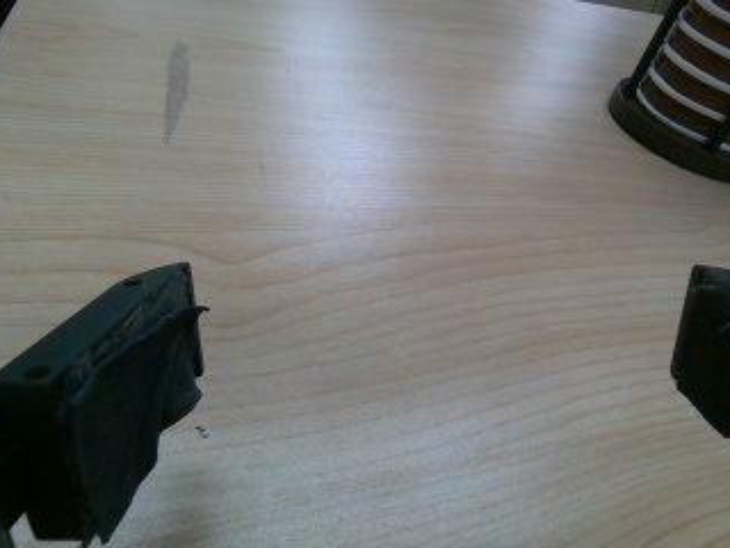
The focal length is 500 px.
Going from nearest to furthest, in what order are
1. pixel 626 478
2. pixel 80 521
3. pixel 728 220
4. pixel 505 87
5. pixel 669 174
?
pixel 80 521, pixel 626 478, pixel 728 220, pixel 669 174, pixel 505 87

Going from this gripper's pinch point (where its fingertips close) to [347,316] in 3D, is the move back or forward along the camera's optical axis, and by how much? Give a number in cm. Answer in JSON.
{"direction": "forward", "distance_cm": 4.1}

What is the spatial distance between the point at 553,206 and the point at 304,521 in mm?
169

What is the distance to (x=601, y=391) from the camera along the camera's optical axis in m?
0.151

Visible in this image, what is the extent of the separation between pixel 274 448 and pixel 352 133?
0.153m

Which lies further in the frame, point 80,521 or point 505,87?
point 505,87

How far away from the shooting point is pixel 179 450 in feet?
0.385

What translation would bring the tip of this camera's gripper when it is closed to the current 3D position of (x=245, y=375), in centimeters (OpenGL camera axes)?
(-4.6, -2.0, -2.1)

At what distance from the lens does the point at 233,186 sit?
0.614ft

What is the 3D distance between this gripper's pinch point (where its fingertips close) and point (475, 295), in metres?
0.062

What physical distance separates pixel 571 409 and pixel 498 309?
0.040 meters

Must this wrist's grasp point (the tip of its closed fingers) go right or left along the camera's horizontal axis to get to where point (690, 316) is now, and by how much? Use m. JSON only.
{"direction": "right", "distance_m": 0.043}

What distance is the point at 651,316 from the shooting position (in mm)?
180

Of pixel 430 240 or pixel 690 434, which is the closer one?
pixel 690 434

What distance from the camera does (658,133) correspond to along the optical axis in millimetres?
275

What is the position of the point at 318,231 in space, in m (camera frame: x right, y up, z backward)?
(-0.017, 0.015, -0.178)

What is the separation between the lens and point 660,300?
0.187 meters

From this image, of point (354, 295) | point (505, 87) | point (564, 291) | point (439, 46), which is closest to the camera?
point (354, 295)

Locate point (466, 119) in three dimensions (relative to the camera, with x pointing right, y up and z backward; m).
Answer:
(0.054, 0.082, -0.262)

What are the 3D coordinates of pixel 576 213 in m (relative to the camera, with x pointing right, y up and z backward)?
(0.095, 0.027, -0.219)

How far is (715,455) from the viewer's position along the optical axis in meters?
0.142

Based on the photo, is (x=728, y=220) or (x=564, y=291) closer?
(x=564, y=291)

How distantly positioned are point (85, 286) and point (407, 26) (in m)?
0.286

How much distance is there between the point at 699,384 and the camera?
3.29 inches

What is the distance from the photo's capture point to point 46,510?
63 mm

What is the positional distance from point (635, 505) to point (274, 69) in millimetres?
243

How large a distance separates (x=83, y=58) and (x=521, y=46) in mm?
285
